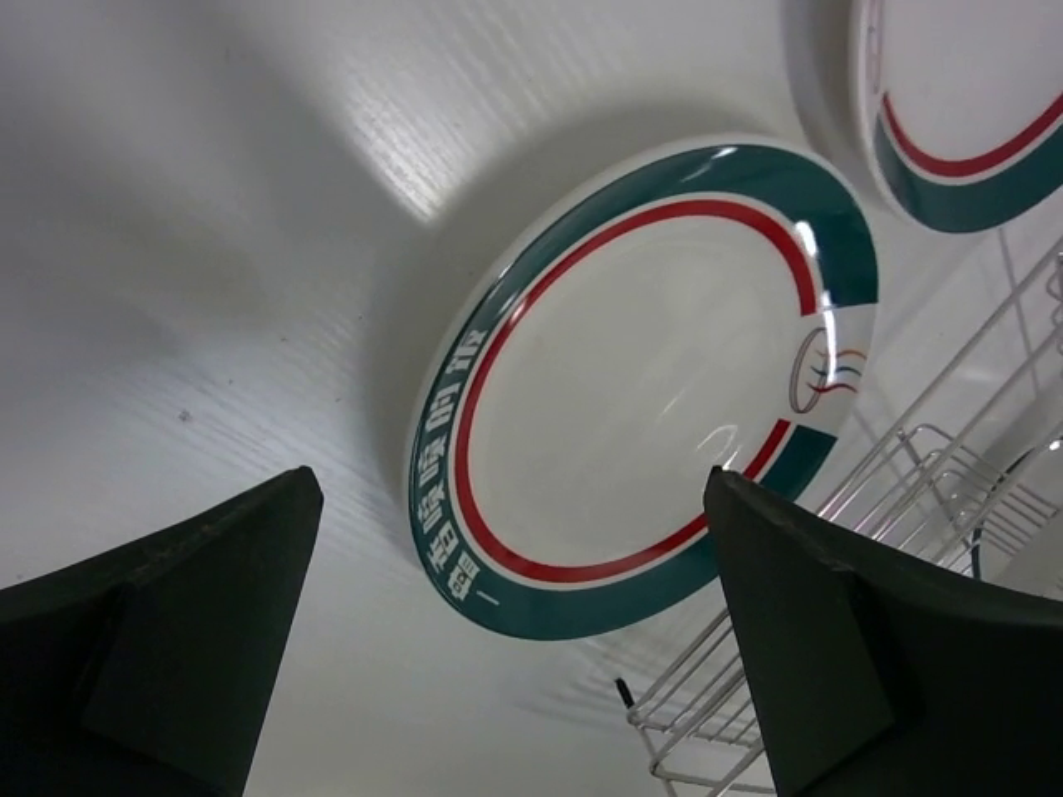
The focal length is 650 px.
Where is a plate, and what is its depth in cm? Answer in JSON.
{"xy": [670, 331], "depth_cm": 23.2}
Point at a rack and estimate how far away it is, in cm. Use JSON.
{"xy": [942, 490], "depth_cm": 42.0}
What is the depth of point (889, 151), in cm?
22.5
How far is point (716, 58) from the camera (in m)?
0.190
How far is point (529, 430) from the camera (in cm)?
22.3
